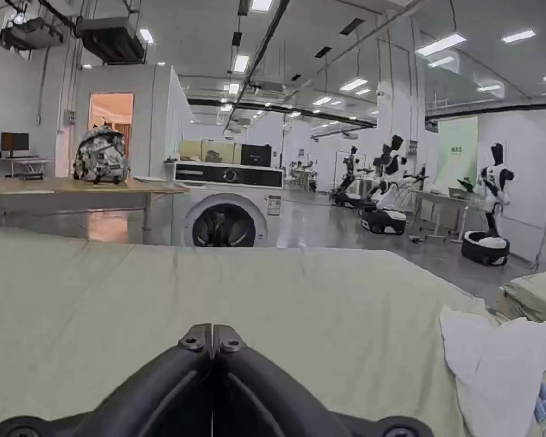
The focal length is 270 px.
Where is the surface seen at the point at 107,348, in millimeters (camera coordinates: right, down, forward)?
(-250, 212, 344)

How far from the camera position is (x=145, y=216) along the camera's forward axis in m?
1.335

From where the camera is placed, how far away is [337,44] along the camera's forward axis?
7.657 m

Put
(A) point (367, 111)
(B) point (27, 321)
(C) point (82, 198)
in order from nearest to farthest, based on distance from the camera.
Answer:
(B) point (27, 321)
(C) point (82, 198)
(A) point (367, 111)

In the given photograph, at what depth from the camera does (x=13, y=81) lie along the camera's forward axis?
3256 millimetres

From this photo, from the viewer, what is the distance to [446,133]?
4596 millimetres

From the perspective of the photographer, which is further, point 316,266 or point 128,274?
point 316,266

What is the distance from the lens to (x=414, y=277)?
0.830 meters

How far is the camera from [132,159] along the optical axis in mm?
5652

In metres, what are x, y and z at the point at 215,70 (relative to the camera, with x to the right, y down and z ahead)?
(-1.578, -4.544, 7.429)

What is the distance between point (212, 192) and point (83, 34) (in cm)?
515.8

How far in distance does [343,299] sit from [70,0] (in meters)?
7.120

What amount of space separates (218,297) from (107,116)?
23.252ft

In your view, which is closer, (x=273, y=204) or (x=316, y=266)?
(x=316, y=266)

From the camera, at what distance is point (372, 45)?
6270 millimetres

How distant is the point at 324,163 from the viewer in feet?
25.192

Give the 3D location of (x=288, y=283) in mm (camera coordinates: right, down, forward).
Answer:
(44, 168, 707)

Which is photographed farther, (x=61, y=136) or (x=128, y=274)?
(x=61, y=136)

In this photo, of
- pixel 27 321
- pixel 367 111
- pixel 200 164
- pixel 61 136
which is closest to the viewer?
pixel 27 321

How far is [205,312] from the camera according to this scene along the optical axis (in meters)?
0.516

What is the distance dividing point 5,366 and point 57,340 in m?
0.104

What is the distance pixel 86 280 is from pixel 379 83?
772.7 centimetres

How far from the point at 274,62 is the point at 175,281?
8903mm
